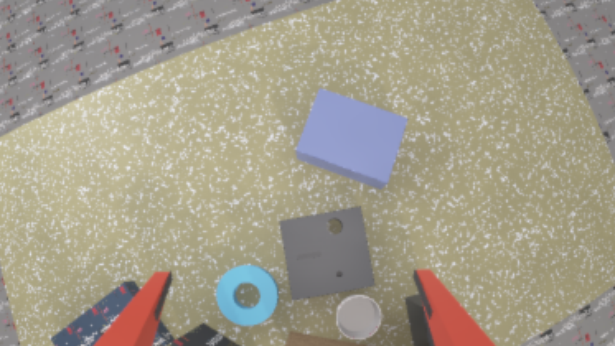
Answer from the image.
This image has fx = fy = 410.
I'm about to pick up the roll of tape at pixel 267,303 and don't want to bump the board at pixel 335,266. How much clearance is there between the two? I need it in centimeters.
1.5
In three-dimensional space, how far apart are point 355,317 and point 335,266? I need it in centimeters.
6.9
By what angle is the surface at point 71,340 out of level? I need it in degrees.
0
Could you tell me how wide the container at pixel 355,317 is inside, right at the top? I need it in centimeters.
4.8
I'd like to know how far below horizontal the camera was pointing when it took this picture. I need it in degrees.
79
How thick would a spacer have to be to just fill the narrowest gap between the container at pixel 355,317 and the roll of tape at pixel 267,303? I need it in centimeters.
6.8
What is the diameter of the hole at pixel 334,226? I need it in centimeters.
1.9
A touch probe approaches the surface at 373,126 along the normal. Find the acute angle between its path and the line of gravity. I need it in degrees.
0
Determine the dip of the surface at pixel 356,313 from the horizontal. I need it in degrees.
0
